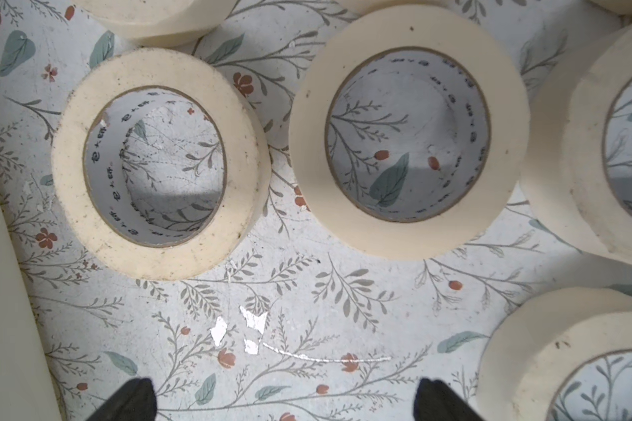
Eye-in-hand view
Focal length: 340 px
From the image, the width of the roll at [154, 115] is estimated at 12 centimeters.
